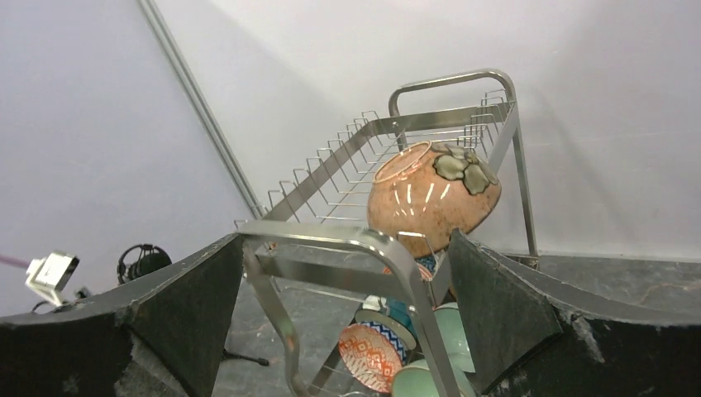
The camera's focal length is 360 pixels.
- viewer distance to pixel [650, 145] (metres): 0.565
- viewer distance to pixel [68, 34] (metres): 0.735
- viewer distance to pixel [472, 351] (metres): 0.120
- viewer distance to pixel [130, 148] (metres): 0.830
